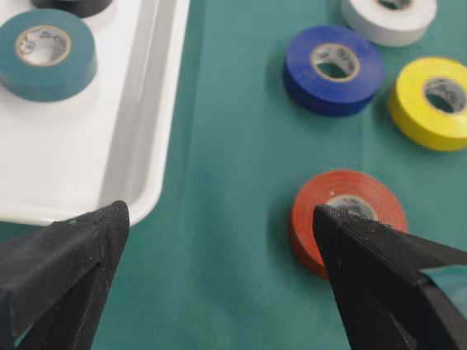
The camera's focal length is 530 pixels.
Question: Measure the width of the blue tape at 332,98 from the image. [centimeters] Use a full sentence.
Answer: In reality, the blue tape at 332,98 is 7.3 cm wide.

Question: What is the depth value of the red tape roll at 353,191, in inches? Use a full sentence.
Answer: In camera coordinates, the red tape roll at 353,191 has a depth of 13.6 in.

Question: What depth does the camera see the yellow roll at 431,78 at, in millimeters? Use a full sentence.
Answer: The distance between the lens and the yellow roll at 431,78 is 394 mm.

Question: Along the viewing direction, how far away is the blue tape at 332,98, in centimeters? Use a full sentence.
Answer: The blue tape at 332,98 appears at a camera distance of 37.6 cm.

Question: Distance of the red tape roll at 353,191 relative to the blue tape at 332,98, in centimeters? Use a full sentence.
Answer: The real-world distance between the blue tape at 332,98 and the red tape roll at 353,191 is approximately 7.5 cm.

